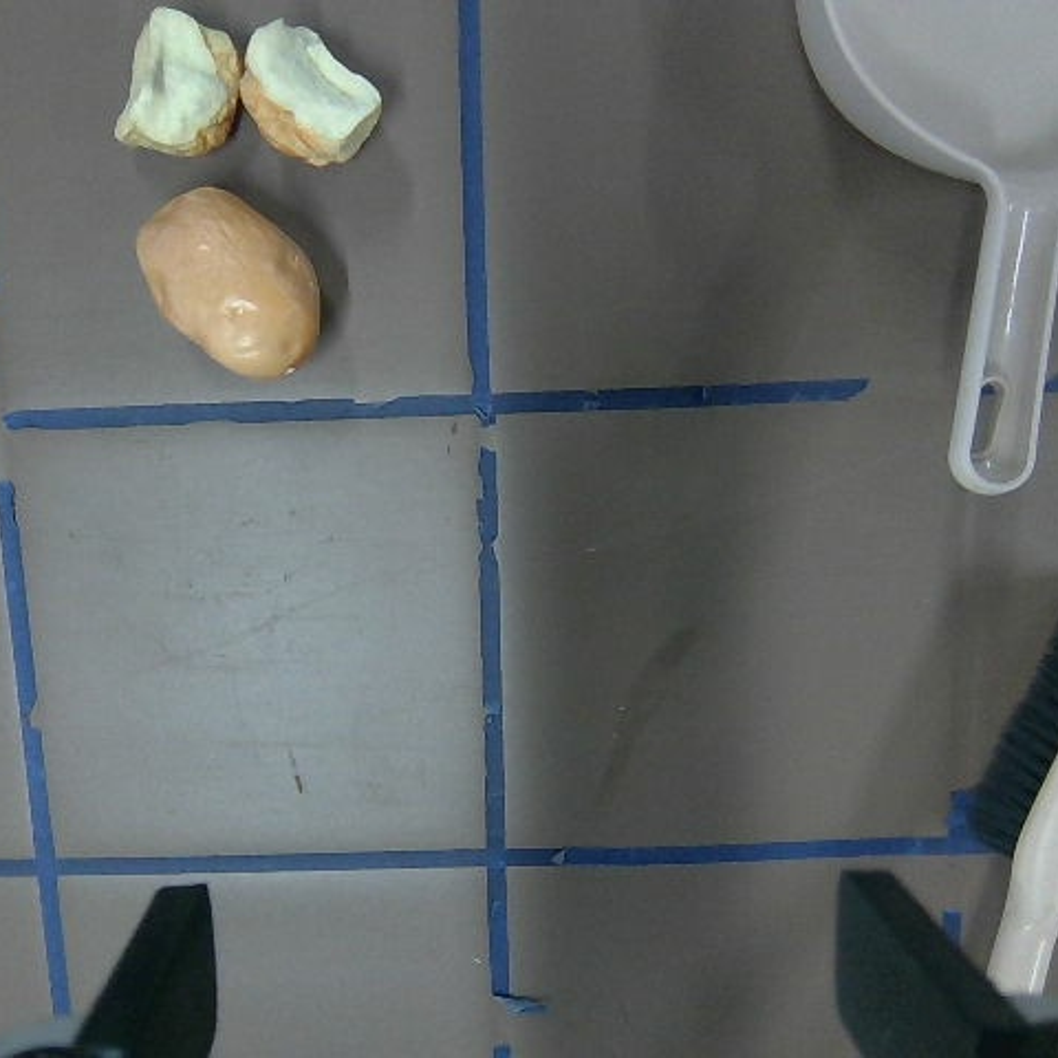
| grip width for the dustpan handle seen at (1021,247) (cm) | 3.2 |
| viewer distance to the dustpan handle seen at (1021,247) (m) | 0.414 |
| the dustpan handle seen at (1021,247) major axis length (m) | 0.124 |
